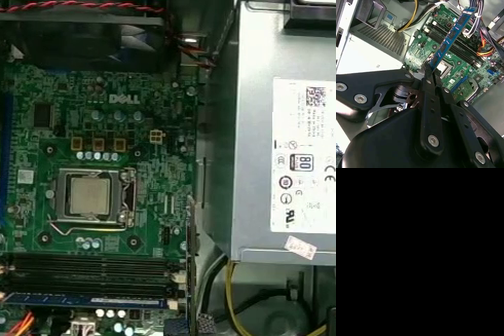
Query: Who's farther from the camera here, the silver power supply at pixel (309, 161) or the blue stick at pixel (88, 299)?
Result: The blue stick.
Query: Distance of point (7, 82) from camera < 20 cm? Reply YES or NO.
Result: NO.
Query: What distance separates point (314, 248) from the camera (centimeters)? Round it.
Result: 21 cm.
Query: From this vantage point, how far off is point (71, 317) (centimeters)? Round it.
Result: 33 cm.
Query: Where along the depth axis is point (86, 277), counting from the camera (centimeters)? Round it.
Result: 34 cm.
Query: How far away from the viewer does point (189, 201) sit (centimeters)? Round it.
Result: 34 cm.
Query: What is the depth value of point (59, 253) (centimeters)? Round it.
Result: 34 cm.
